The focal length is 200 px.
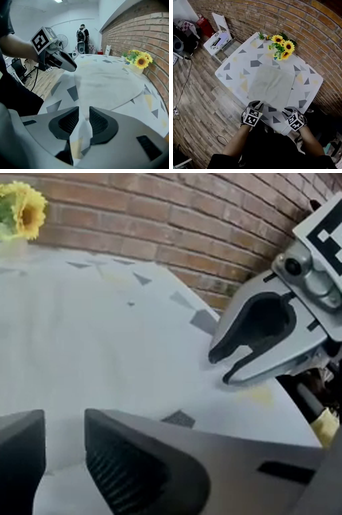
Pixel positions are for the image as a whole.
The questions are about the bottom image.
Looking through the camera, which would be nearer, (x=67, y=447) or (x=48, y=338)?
(x=67, y=447)

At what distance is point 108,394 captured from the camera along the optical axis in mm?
177

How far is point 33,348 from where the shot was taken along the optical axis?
0.556 feet

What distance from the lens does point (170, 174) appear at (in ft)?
1.519

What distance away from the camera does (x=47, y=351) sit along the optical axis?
0.176m

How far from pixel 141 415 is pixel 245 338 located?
5.46 inches

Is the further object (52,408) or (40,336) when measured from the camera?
(40,336)

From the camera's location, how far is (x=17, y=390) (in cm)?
13.0

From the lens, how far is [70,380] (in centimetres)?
16.5

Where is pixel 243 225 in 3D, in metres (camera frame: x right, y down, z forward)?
(0.275, -0.375, 0.669)

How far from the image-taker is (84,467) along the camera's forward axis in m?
0.120

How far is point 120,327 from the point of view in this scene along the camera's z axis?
0.878ft

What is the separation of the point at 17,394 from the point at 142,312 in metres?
0.232

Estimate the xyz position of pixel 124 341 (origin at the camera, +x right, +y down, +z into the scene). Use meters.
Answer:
(-0.054, -0.002, 0.246)

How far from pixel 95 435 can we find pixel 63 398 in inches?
2.66

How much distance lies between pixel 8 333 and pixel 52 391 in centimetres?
8.9

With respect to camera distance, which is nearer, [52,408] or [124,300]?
[52,408]
